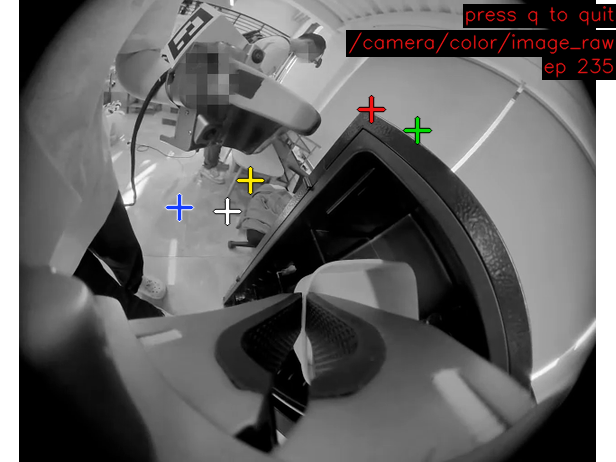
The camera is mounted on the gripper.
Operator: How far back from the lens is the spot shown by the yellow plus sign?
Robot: 142.2 cm.
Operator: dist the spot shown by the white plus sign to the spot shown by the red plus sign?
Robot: 167.7 cm.
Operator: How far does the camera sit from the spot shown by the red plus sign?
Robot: 102.2 cm.
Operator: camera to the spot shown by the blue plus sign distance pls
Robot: 86.2 cm.
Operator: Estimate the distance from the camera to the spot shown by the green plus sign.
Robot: 74.8 cm.
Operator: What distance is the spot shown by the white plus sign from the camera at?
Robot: 107.3 cm.
